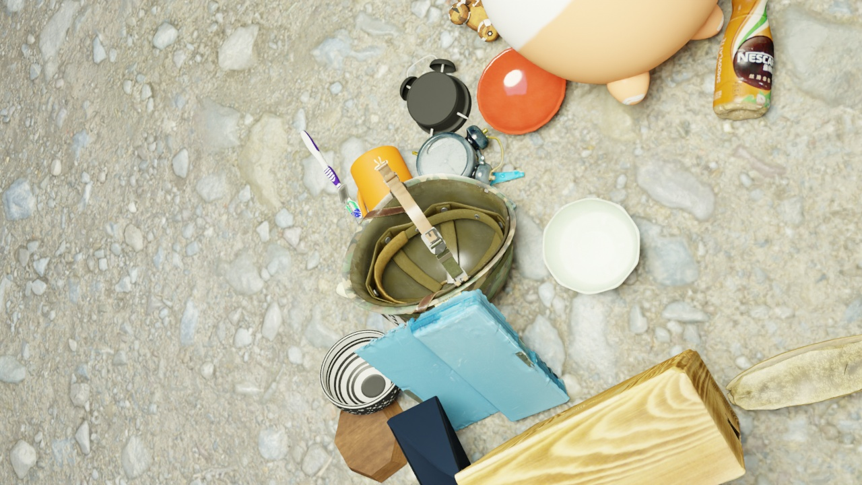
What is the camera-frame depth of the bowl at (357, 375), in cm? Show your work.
Edge pixels: (360, 330), (360, 414)
True size parallel to the image plane ≈ 11.9 cm
Size in pixels = 414 - 330 = 84 px
Focal length ≈ 620 px
Distance = focal length × true size / size in pixels = 620 × 11.9 / 84 = 87.8 cm
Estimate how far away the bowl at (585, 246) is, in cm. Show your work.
Edge pixels: (542, 246), (640, 246)
True size parallel to the image plane ≈ 12.1 cm
Size in pixels = 640 - 542 = 98 px
Distance = focal length × true size / size in pixels = 620 × 12.1 / 98 = 76.6 cm
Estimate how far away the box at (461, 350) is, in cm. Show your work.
Edge pixels: (356, 352), (568, 400)
True size parallel to the image plane ≈ 26.3 cm
Size in pixels = √((568 - 356)² + (400 - 352)²) = 217 px
Distance = focal length × true size / size in pixels = 620 × 26.3 / 217 = 75.1 cm
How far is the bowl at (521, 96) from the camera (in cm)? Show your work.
Edge pixels: (481, 75), (552, 118)
True size parallel to the image plane ≈ 11.2 cm
Size in pixels = √((552 - 481)² + (118 - 75)²) = 83 px
Distance = focal length × true size / size in pixels = 620 × 11.2 / 83 = 83.7 cm
